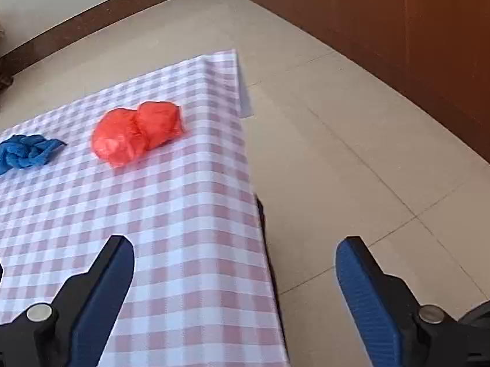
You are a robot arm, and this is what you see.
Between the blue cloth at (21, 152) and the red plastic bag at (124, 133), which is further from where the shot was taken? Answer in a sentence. Of the pair the red plastic bag at (124, 133) and the blue cloth at (21, 152), the one farther out is the blue cloth.
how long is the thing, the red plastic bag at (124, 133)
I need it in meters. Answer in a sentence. A ruler laid along the red plastic bag at (124, 133) would read about 0.106 m.
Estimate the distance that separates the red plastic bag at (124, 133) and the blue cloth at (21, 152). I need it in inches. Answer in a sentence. The direct distance between the red plastic bag at (124, 133) and the blue cloth at (21, 152) works out to 7.9 in.
